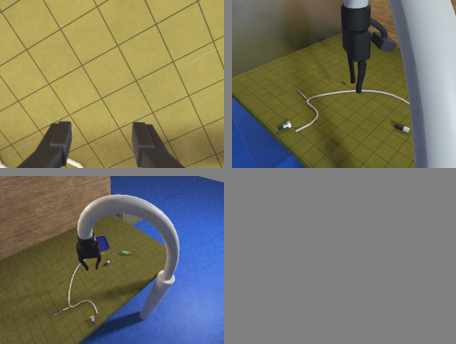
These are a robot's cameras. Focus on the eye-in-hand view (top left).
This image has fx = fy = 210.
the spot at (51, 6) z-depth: 21.0 cm
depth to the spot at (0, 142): 25.4 cm
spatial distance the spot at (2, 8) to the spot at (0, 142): 15.5 cm
